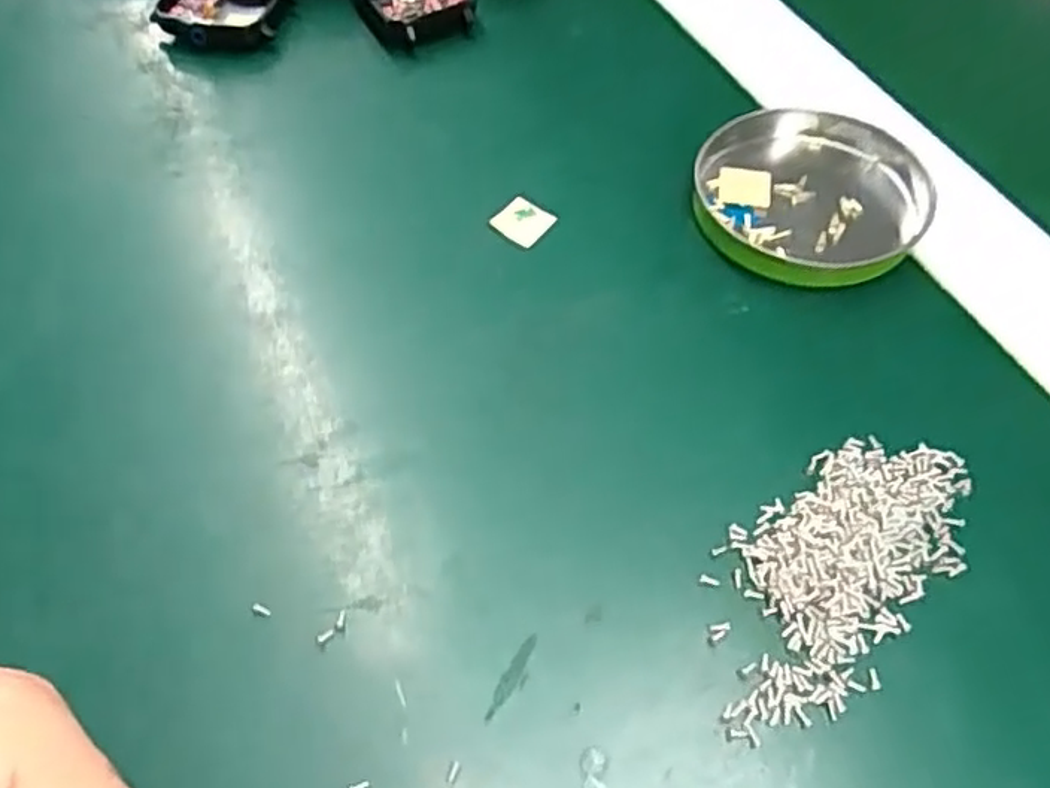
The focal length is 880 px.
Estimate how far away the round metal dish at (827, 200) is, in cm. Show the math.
Opposite edges: (690, 198), (936, 198)
True size ≈ 7.3 cm
Apparent size = 936 - 690 = 246 px
Distance = focal length × true size / apparent size = 880 × 7.3 / 246 = 26.1 cm
